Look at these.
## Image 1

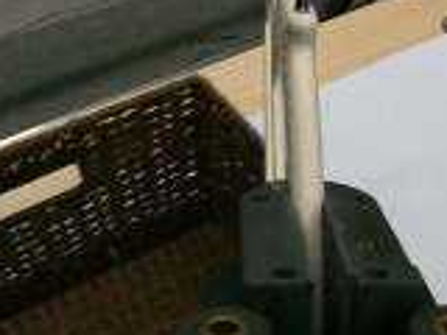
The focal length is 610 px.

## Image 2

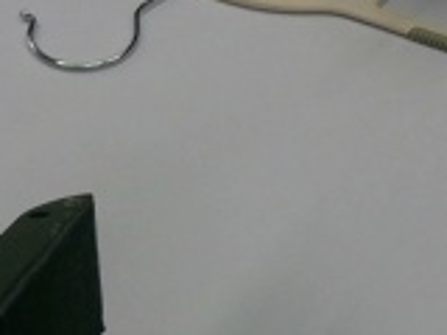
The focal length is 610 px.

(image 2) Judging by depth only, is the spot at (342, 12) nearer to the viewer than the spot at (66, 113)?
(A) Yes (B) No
(B)
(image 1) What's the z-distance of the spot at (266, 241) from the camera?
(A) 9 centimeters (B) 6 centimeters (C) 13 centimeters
(A)
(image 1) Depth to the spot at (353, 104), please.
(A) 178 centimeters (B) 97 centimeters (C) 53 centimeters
(C)
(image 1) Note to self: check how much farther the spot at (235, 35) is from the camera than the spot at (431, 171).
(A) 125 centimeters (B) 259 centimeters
(A)
